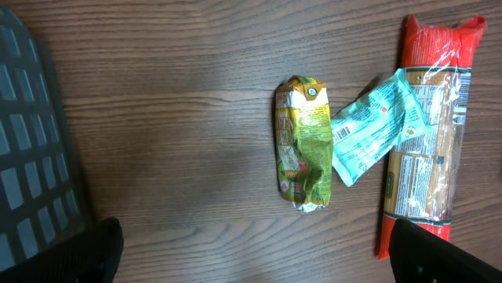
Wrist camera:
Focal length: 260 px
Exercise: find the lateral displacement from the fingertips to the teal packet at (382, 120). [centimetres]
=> About 14.9cm right, I think.
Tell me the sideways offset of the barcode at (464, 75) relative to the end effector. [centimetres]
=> It's 24.1cm right.
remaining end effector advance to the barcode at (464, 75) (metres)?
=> 0.220m more.
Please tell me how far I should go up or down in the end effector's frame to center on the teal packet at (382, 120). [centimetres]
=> Shift 3.4cm down.
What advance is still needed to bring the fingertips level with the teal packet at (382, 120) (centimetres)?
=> About 20.2cm along the axis.
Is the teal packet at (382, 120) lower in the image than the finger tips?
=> No.
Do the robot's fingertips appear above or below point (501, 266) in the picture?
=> The robot's fingertips appear above point (501, 266) in the picture.
